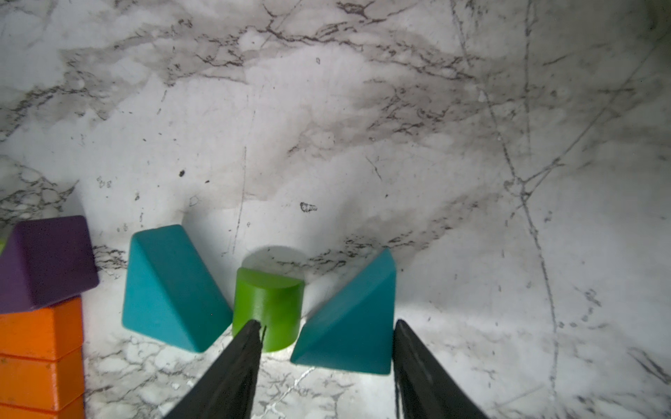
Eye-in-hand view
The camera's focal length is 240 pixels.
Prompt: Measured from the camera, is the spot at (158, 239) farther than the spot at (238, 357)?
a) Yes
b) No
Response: a

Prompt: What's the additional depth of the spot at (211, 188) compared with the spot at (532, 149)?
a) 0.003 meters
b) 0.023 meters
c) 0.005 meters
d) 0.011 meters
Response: b

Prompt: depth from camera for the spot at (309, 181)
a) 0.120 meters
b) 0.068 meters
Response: a

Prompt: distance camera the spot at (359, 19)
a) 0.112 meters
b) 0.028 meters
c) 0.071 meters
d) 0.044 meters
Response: a

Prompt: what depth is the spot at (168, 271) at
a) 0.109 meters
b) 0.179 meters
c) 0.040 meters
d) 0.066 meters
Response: a

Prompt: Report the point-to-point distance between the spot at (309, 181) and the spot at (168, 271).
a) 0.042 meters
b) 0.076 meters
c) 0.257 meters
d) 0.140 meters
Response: b

